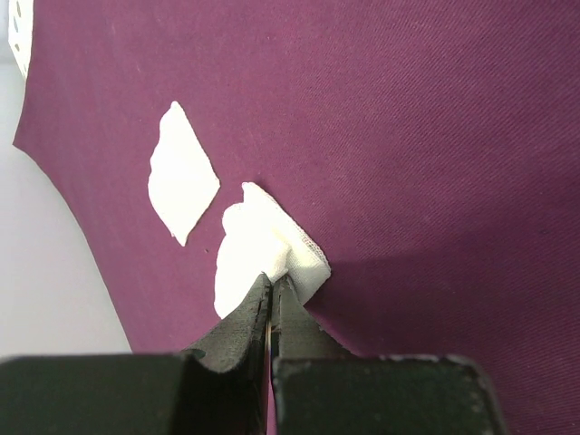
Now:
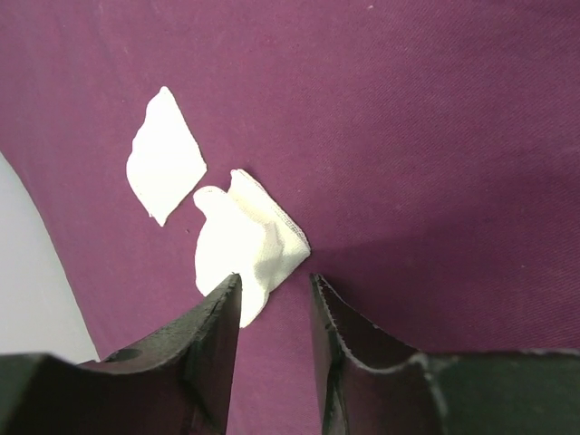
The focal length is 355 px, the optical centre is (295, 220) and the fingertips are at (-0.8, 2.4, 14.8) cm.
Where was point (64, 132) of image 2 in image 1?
[95, 156]
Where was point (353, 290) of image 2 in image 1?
[381, 317]
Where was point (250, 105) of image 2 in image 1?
[256, 112]
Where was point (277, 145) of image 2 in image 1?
[287, 154]
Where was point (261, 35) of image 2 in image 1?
[261, 33]
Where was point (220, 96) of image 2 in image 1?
[226, 105]
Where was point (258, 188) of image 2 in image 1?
[271, 201]
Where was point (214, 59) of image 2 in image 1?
[217, 66]
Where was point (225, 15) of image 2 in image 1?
[223, 17]
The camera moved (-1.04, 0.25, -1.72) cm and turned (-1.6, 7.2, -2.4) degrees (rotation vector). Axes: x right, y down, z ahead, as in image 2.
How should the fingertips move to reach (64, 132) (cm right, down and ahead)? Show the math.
Same point in image 1: (95, 156)
Lens distortion: small
With the camera's turn undone = (95, 156) rotated by (1.6, -7.2, 2.4) degrees = (33, 130)
Disparity in x = 33 - 64 = -31 px
Pixels from centre = 33 - 295 = -262 px
Depth = (focal length * move right - pixels from centre * move ahead) / disparity = (355 * (-1.04) - (-262) * (-1.72)) / (-31) = (-369.2 - 450.64) / (-31) = -819.84 / (-31) = 26.4 cm
Right of the camera ~ -17.4 cm
Down from the camera ~ -6.7 cm
Offset = (right, down, depth) - fingertips = (-17.4, -6.7, 26.4) - (-0.8, 2.4, 14.8) = (-16.6, -9.1, 11.6) cm
Between the fingers? no
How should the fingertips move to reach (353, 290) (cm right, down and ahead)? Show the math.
Same point in image 1: (381, 317)
Lens distortion: small
With the camera's turn undone = (381, 317) rotated by (1.6, -7.2, 2.4) degrees = (331, 307)
Disparity in x = 331 - 353 = -22 px
Pixels from centre = 331 - 295 = 36 px
Depth = (focal length * move right - pixels from centre * move ahead) / disparity = (355 * (-1.04) - 36 * (-1.72)) / (-22) = (-369.2 - (-61.92)) / (-22) = -307.28 / (-22) = 14.0 cm
Right of the camera = (x - centre x) * depth / focal length = (353 - 295) * 14.0 / 355 = 2.3 cm
Down from the camera = (y - centre y) * depth / focal length = (290 - 220) * 14.0 / 355 = 2.8 cm
Offset = (right, down, depth) - fingertips = (2.3, 2.8, 14.0) - (-0.8, 2.4, 14.8) = (3.1, 0.4, -0.8) cm
Between the fingers? maybe
